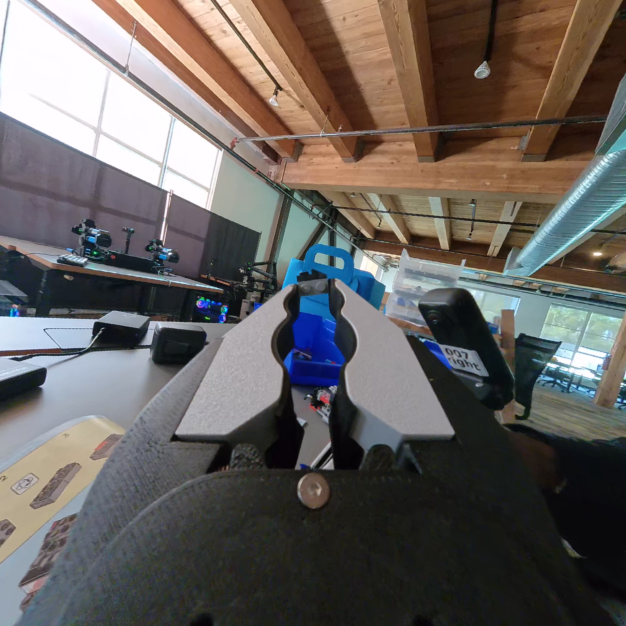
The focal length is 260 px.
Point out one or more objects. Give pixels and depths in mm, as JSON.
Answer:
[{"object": "small grey studded lego plate", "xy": [315, 285], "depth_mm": 137}]

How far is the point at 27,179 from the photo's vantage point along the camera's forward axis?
246.8 cm

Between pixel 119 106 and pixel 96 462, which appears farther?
pixel 119 106

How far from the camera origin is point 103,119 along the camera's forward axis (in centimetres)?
304.9

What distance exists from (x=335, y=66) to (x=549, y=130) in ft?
7.747

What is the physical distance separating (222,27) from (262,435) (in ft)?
14.117

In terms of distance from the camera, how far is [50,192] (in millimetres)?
2628

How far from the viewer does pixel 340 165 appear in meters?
4.457

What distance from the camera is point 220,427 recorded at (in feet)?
0.215

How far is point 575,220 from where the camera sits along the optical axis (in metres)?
2.948

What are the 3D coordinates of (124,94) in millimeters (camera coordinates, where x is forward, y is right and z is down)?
(3138, -2257, -2612)

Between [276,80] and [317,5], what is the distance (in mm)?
1185

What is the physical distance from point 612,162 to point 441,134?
6.815 ft

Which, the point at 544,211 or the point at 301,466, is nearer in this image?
the point at 301,466

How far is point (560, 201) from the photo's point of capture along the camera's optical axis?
289.5 cm

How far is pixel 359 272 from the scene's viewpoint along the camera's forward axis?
118.1 cm

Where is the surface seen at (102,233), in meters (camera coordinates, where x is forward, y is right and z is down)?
(1.967, -1.574, -0.595)

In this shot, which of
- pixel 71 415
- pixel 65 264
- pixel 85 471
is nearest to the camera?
pixel 85 471
